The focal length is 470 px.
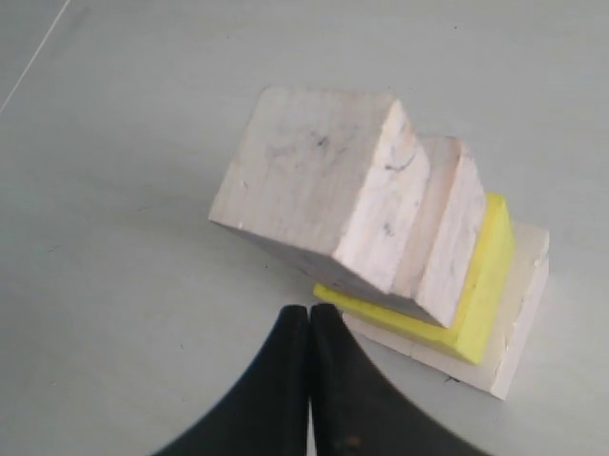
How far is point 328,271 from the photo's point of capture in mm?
132

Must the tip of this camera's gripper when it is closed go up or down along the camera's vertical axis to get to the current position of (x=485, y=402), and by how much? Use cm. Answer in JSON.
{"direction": "down", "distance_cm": 8.0}

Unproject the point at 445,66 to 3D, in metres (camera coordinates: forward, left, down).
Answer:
(0.384, -0.116, -0.117)

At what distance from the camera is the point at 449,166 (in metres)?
0.138

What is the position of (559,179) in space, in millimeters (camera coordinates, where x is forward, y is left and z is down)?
(311, -168, -21)

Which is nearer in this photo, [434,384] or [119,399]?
[434,384]

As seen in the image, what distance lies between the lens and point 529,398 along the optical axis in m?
0.271

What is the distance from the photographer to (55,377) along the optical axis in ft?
1.455

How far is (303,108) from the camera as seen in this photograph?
122 mm

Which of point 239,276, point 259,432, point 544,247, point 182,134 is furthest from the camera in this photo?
point 182,134

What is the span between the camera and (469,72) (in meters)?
0.373

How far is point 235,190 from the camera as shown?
0.123m

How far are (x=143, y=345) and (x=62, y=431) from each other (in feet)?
0.343

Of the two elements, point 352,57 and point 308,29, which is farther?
point 308,29

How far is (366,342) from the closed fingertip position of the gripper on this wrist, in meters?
0.217

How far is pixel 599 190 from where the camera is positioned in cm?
29.8

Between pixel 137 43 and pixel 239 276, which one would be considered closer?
pixel 239 276

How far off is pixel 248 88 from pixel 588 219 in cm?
32.5

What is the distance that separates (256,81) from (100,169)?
209mm

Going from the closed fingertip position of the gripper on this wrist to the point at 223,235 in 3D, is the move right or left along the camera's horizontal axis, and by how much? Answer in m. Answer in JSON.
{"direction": "left", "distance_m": 0.074}

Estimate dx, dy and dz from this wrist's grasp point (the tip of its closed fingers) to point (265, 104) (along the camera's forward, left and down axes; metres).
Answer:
(0.009, 0.012, -0.063)

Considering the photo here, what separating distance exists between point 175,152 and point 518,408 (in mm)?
381

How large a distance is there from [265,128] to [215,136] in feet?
1.188

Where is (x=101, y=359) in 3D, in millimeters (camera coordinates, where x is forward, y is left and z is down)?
(428, 183, 135)

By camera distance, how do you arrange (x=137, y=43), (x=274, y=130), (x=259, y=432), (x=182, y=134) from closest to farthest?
(x=259, y=432) → (x=274, y=130) → (x=182, y=134) → (x=137, y=43)

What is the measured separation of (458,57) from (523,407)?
26.2 centimetres

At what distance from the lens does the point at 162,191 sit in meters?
0.478
